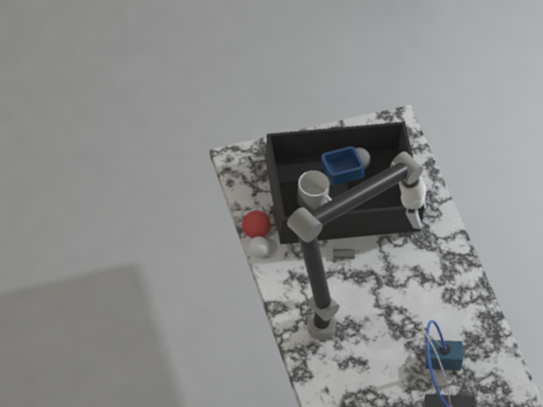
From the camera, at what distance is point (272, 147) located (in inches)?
193.11

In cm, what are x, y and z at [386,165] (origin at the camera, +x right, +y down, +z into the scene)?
(33.3, -10.9, 496.2)

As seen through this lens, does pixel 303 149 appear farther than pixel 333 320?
Yes

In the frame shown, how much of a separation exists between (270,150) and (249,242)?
27.8cm

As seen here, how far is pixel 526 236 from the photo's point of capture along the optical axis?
570.7 centimetres

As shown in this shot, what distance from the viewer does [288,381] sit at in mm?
5355

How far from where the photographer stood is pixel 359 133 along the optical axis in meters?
4.910

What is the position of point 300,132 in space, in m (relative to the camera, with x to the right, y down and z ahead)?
(0.083, -0.201, 4.871)

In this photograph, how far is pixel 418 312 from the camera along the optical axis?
4.685 meters

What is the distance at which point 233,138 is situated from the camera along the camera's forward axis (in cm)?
589.1

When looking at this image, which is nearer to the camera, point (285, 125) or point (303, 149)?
point (303, 149)

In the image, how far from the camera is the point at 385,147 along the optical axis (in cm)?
498.7

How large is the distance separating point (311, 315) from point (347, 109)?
1.507m

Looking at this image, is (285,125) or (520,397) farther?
(285,125)

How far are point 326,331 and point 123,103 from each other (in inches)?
65.52

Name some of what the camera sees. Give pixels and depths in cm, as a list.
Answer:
- block (344,253): 476.8 cm
- tray (343,165): 485.8 cm

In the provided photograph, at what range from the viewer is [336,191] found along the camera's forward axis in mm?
4903

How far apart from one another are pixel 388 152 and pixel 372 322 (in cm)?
58.1
